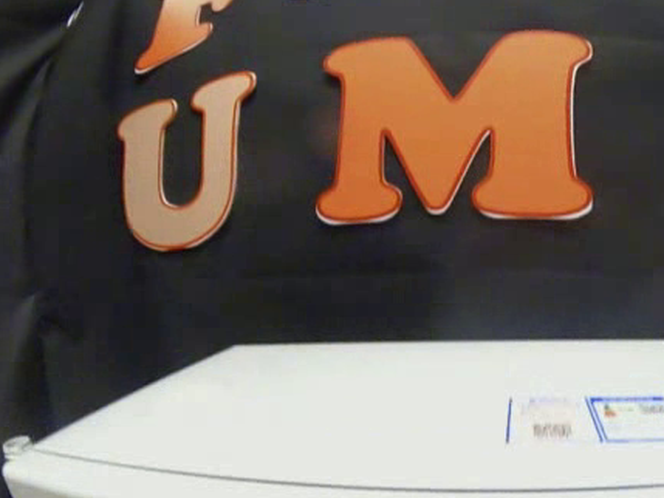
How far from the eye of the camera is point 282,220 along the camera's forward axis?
0.70 m

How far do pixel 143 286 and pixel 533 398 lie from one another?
28.57 inches

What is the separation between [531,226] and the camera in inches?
22.51

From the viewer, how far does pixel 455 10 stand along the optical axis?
620 mm

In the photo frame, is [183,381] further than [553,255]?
No

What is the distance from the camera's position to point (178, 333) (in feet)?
2.55

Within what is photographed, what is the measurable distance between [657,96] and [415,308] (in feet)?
1.43

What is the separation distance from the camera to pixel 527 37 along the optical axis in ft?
1.90

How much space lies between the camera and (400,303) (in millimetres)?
634

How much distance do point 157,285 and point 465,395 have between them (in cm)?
66.8

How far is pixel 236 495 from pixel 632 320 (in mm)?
538

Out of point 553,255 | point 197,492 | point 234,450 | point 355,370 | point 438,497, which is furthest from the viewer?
point 553,255

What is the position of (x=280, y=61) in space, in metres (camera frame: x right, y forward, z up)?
(-0.101, 0.713, 0.323)

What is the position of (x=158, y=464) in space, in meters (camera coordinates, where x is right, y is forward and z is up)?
(-0.077, 0.182, -0.090)

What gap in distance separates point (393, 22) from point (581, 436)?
66.8cm

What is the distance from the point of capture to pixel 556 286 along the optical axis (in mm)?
559

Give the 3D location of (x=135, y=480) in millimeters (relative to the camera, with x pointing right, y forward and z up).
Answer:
(-85, 170, -91)

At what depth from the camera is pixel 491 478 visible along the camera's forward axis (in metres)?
0.14

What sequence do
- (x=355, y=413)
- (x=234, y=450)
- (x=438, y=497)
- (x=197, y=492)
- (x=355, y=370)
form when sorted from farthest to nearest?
1. (x=355, y=370)
2. (x=355, y=413)
3. (x=234, y=450)
4. (x=197, y=492)
5. (x=438, y=497)

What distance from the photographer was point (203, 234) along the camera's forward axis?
0.76m

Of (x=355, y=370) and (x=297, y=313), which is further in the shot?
(x=297, y=313)

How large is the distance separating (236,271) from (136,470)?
55.8cm
